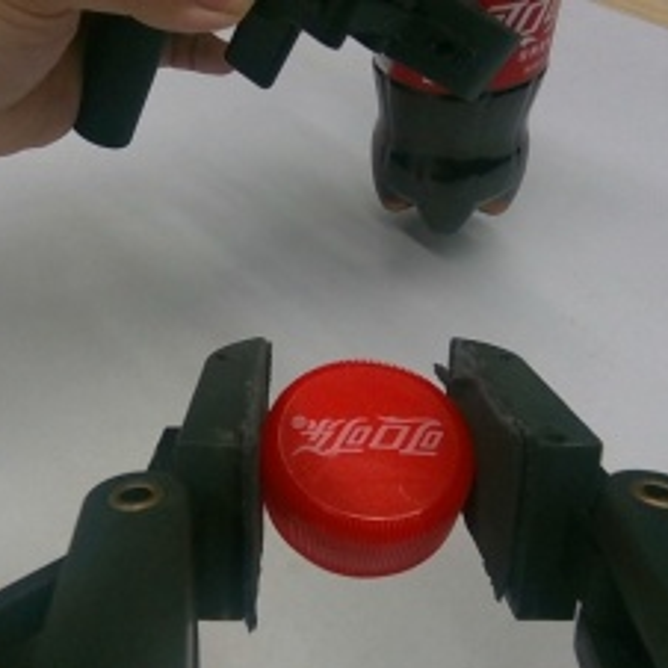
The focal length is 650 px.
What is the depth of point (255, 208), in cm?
31.6
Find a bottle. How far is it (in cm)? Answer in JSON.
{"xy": [450, 140], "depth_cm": 23.2}
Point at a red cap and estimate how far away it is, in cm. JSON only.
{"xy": [365, 468], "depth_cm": 8.3}
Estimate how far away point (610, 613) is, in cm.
6.8
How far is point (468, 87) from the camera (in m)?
0.198
